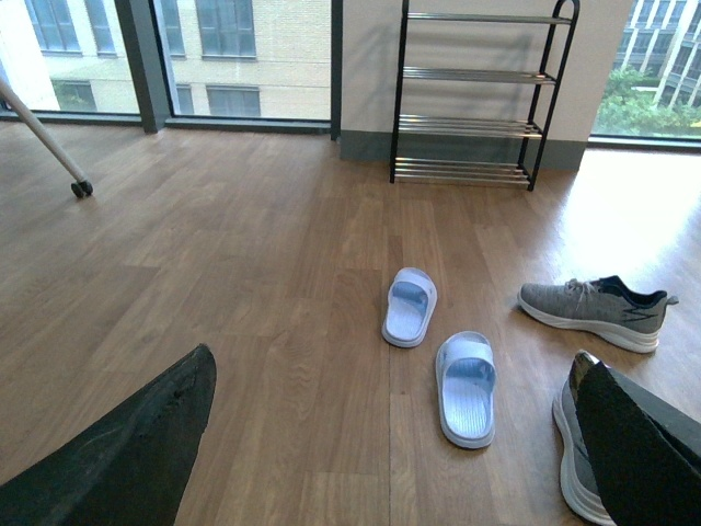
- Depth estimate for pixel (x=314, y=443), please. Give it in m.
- Around 0.651 m.
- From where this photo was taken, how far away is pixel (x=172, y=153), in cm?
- Around 183.2 cm.
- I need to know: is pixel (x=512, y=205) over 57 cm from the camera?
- Yes.
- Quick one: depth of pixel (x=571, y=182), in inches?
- Around 62.6 in.
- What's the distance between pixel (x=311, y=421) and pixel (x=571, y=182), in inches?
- Around 54.1 in.
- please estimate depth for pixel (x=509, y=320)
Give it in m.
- Around 0.903 m.
